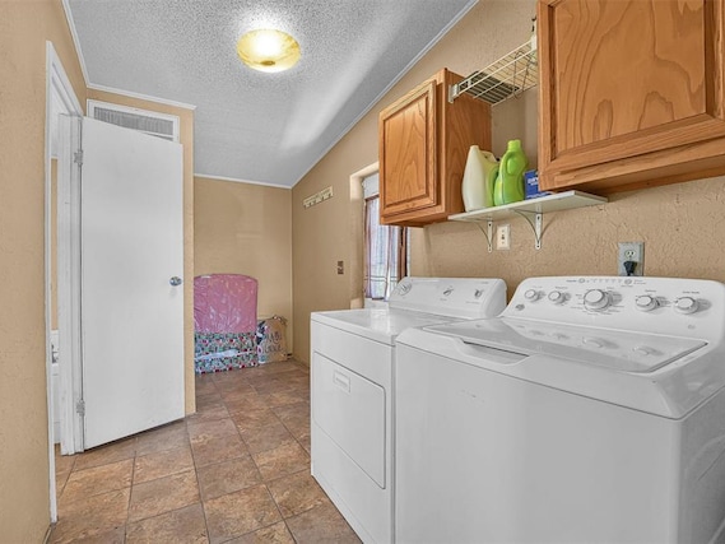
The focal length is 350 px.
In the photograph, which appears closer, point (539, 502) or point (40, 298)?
point (539, 502)

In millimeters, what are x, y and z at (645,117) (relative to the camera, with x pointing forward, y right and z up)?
(942, 743, 406)

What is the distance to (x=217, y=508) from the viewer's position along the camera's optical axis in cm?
157

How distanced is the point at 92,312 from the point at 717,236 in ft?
9.45

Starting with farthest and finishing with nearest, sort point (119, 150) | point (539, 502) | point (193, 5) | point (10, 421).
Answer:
1. point (119, 150)
2. point (193, 5)
3. point (10, 421)
4. point (539, 502)

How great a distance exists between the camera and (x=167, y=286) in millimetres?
2386

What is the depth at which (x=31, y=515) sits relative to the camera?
3.93 ft

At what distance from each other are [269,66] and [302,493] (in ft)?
7.54

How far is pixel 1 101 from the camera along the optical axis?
100cm

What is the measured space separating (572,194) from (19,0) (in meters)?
1.97

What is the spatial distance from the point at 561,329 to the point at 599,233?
0.49 metres

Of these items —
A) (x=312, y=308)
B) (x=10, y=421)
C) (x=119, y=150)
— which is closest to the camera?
(x=10, y=421)

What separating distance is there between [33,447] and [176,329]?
1.23 m

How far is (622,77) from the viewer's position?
98cm

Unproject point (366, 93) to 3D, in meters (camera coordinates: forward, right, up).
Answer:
(2.55, 0.02, 1.30)

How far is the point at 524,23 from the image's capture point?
62.8 inches

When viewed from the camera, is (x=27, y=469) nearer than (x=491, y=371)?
No

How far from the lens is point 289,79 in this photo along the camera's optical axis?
235cm

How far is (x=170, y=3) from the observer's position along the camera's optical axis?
172 centimetres

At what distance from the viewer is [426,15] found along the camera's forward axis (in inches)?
75.6

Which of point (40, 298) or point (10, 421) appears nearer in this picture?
point (10, 421)

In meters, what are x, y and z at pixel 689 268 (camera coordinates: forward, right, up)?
(1.13, 1.03, 0.01)

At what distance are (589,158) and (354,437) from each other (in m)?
1.27
